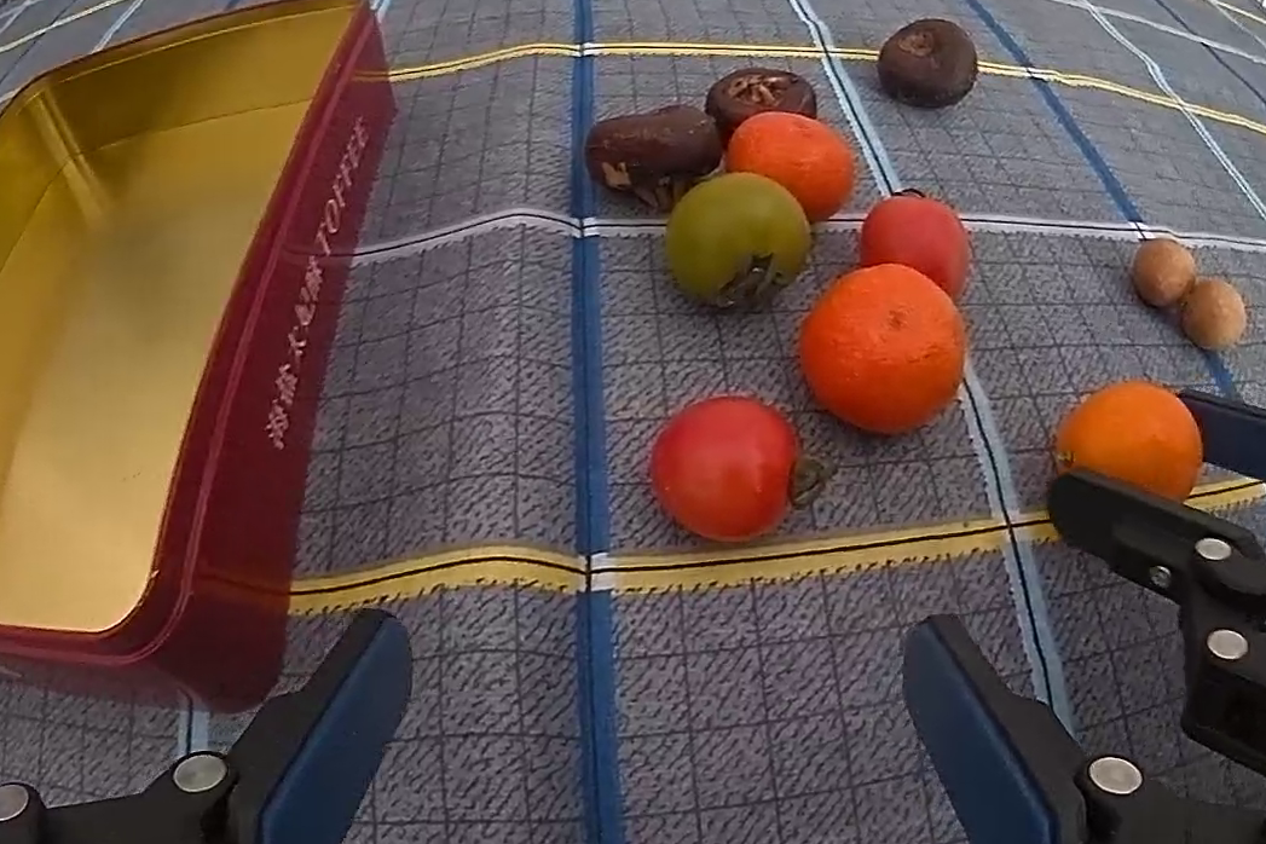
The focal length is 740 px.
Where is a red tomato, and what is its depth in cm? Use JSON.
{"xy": [727, 466], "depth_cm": 14.9}
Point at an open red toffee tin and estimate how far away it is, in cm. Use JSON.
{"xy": [50, 327], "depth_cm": 19.8}
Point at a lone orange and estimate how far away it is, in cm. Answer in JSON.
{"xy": [1128, 438], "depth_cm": 15.0}
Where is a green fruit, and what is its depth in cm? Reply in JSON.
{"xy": [735, 236], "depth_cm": 17.9}
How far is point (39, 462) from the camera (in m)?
0.169
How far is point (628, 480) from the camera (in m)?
0.174
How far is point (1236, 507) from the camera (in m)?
0.171
